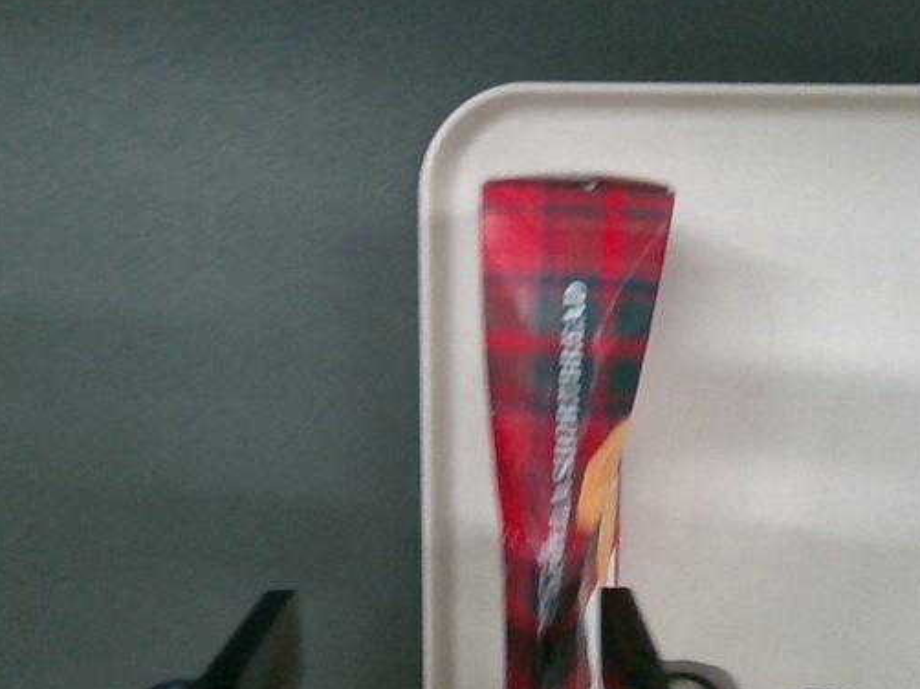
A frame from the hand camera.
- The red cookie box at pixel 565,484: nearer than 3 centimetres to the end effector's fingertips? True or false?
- false
